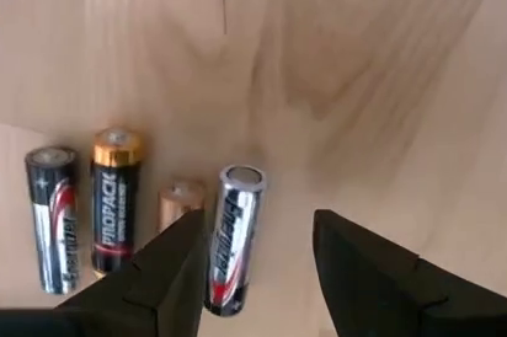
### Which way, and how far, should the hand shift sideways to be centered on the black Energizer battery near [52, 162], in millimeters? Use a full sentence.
The side-to-side move that centers the gripper on the black Energizer battery near [52, 162] is 58 mm to the left.

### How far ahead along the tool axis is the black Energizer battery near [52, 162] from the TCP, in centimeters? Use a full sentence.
The axial distance from the jaws to the black Energizer battery near [52, 162] is 0.8 cm.

